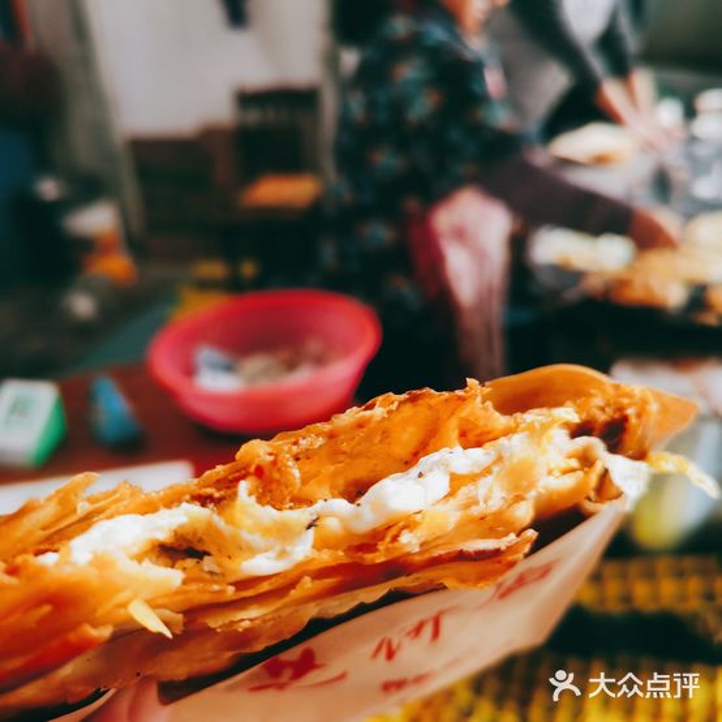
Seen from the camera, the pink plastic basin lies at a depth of 133 cm.
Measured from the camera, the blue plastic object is 126 cm away.
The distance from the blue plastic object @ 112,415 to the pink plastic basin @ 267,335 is 22 cm.
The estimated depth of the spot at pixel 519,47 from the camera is 160 cm.
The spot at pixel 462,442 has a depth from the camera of 76 cm.
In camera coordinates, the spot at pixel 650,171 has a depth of 195 cm.
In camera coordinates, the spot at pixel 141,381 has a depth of 141 cm.
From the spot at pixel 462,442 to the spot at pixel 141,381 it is 75 cm.
